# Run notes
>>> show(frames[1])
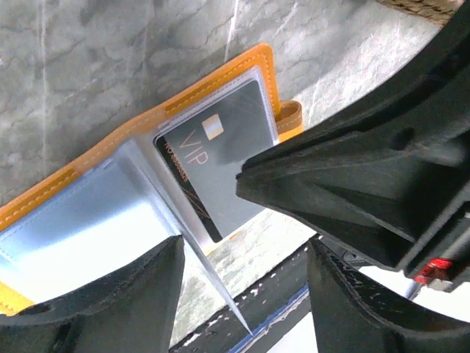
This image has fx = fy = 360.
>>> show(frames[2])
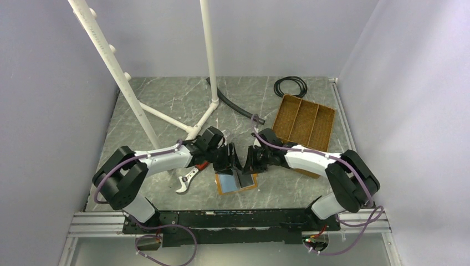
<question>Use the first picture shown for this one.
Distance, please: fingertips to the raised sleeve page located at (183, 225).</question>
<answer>5.7 centimetres</answer>
